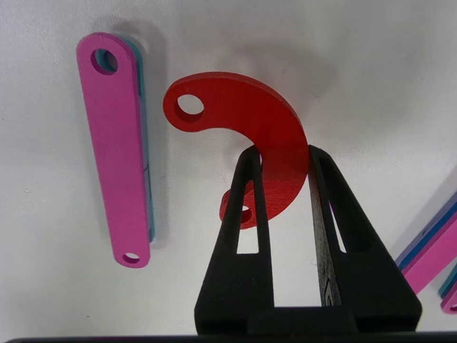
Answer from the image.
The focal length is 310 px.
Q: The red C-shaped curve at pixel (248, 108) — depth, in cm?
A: 10.9 centimetres
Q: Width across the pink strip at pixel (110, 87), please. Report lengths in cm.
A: 2.1 centimetres
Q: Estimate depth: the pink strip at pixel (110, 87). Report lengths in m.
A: 0.115 metres
